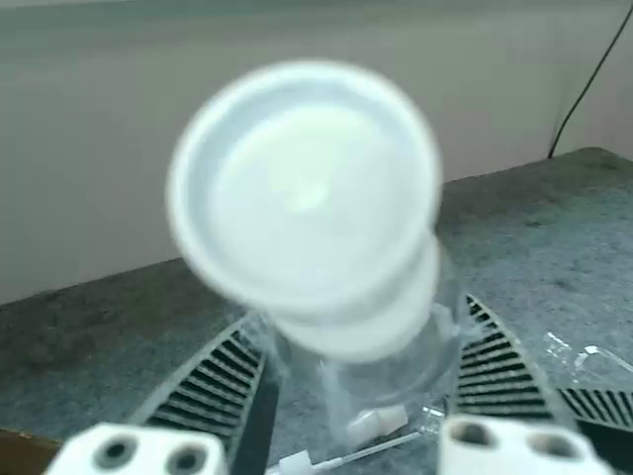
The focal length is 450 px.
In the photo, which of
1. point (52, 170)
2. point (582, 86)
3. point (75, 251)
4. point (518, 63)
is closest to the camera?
point (52, 170)

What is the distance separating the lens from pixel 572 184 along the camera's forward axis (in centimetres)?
56.9

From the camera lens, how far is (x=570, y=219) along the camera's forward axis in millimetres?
494

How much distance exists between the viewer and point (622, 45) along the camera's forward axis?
0.604m

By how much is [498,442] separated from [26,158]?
41.0cm

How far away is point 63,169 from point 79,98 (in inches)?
2.47

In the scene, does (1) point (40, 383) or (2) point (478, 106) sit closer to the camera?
(1) point (40, 383)

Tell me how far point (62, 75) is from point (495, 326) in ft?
1.235

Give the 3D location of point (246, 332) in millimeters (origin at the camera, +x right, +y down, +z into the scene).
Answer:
(-17, 24, 111)

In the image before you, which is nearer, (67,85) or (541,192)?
(67,85)

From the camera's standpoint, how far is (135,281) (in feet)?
1.435

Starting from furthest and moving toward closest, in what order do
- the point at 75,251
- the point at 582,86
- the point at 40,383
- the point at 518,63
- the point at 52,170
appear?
1. the point at 582,86
2. the point at 518,63
3. the point at 75,251
4. the point at 52,170
5. the point at 40,383

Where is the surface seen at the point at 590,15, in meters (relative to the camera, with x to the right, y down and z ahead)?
(0.346, -0.279, 0.559)

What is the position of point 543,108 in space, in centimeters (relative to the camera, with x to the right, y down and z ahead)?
(30.3, -17.1, 59.7)

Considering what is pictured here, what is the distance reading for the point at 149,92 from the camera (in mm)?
384

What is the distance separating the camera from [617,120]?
67.1 cm

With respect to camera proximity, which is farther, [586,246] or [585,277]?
[586,246]

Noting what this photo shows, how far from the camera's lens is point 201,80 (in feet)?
1.304

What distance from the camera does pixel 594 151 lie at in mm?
658

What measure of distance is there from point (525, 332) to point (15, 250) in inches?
17.09

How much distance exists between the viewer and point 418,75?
49.2 cm

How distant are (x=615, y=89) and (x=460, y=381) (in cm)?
72.0
